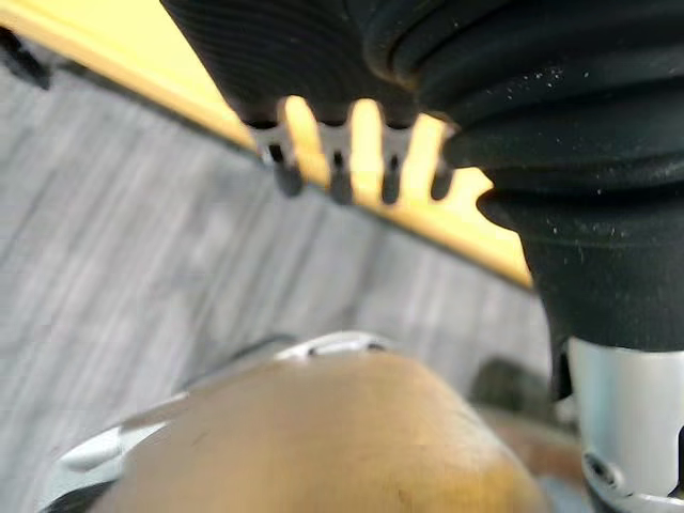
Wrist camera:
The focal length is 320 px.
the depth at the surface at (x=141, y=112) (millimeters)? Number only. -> 485
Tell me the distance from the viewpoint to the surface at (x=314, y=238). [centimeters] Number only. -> 55.0
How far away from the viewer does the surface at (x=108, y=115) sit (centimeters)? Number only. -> 47.1
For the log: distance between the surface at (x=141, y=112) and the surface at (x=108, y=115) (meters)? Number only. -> 0.043
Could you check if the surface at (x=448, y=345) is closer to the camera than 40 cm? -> No
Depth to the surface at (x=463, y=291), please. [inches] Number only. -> 24.9
